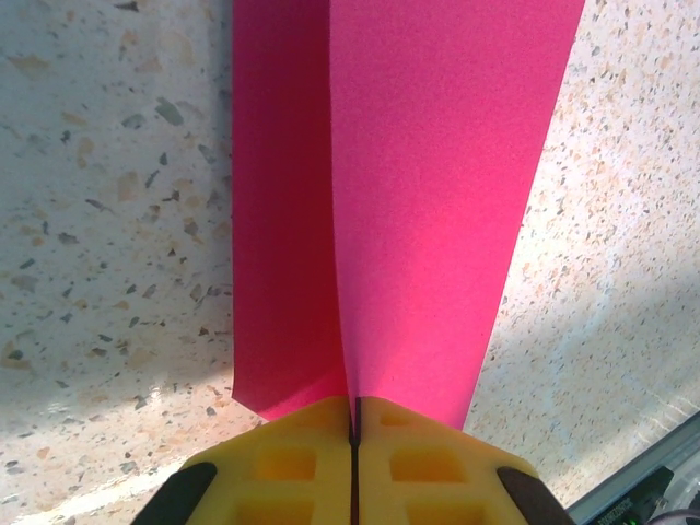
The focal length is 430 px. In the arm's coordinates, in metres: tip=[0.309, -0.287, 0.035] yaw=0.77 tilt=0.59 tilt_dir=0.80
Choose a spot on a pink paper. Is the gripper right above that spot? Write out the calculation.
Pink paper: at (445, 84)
Going straight down, the gripper lands at: (316, 372)
Error right in the image ≈ 0.039 m
Error up in the image ≈ 0.065 m
Image right, in the arm's axes = (cos(yaw), sin(yaw)) = (cos(0.77), sin(0.77)) = (0.718, 0.696)
Image up, in the arm's axes = (-sin(yaw), cos(yaw)) = (-0.696, 0.718)
Move = error right · image right + error up · image up = 0.039 · (0.718, 0.696) + 0.065 · (-0.696, 0.718) = (-0.017, 0.074) m
New position = tip + move = (0.309, -0.287) + (-0.017, 0.074) = (0.292, -0.213) m
Length of the move = √((-0.017)² + 0.074²) = 0.076 m
Lined up (within 0.02 m)? 0.076 ≥ 0.02, so no
